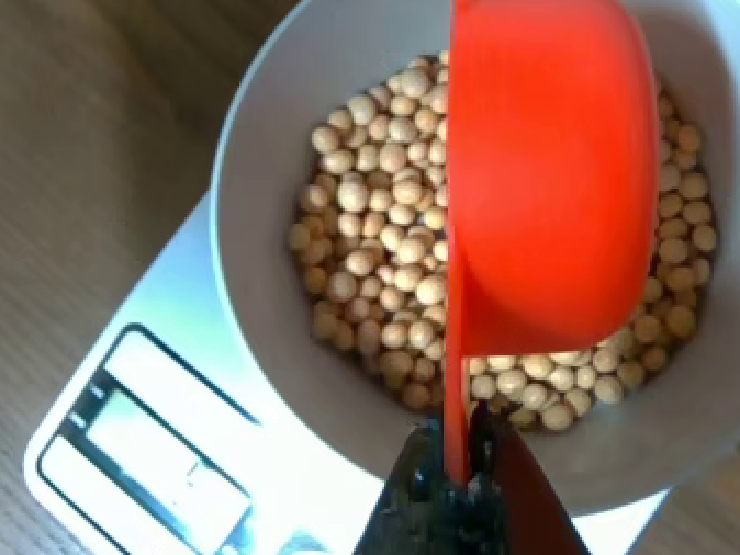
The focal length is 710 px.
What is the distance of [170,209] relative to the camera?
0.789ft

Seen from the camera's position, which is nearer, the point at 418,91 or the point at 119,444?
the point at 418,91

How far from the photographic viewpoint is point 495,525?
0.069 meters

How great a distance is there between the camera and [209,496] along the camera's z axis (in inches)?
8.26

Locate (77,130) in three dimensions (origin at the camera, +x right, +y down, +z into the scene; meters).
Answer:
(-0.098, -0.050, 0.250)

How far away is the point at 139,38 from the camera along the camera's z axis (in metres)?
0.249

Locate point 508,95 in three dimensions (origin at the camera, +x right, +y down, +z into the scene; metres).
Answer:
(0.018, -0.024, 0.091)

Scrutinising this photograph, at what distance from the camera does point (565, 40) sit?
0.303ft

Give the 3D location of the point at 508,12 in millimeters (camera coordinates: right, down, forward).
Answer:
(19, -37, 95)

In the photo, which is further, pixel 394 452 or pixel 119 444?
pixel 119 444

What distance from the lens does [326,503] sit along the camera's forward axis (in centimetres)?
20.1

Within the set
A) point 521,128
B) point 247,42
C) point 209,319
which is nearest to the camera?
point 521,128

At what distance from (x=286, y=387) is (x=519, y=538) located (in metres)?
0.083

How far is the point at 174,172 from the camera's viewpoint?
0.241m

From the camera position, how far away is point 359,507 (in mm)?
199

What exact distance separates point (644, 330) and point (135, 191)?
168 mm

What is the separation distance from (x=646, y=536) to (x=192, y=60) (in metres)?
0.208

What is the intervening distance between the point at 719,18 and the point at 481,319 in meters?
0.089

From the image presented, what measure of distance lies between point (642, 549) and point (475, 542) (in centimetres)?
15.6

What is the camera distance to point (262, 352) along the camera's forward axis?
145 mm

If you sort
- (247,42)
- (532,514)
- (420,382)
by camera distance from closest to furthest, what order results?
(532,514) < (420,382) < (247,42)

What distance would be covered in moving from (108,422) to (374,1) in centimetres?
14.3

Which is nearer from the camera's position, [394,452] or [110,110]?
[394,452]
